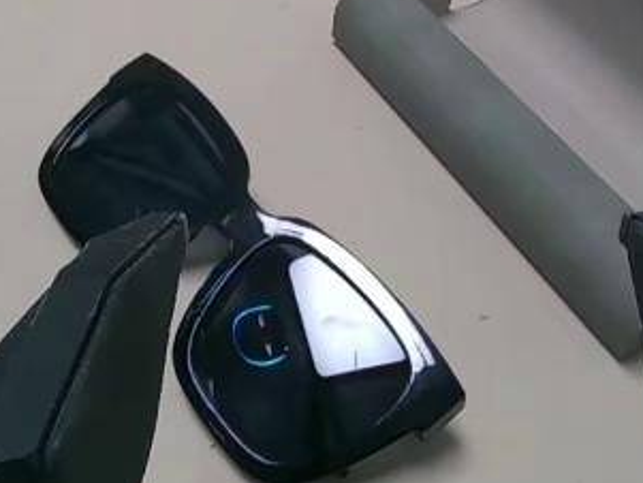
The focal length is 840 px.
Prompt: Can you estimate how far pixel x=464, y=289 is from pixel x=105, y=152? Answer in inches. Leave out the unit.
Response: 4.2

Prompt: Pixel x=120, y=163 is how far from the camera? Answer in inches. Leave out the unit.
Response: 9.1

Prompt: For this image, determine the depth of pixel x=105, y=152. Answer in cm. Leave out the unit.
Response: 23.2

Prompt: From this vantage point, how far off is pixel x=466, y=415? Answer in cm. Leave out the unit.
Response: 21.4

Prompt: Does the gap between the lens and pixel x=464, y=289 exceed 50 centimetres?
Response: No.

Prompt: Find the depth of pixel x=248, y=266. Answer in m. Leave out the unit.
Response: 0.213

